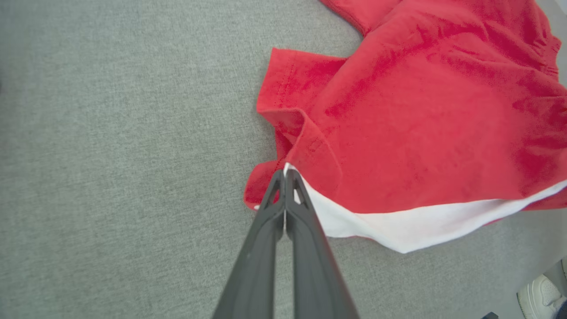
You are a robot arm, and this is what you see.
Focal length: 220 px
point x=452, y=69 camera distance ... 19.2 centimetres.
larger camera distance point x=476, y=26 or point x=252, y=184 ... Point x=476, y=26.
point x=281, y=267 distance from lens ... 13.6 centimetres.
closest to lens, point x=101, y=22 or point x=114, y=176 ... Point x=114, y=176.
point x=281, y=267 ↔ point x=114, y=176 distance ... 11.6 centimetres.
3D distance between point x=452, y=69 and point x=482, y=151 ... 7.7 centimetres.
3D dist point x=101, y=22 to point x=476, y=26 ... 32.3 centimetres.
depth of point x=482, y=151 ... 17.6 centimetres.
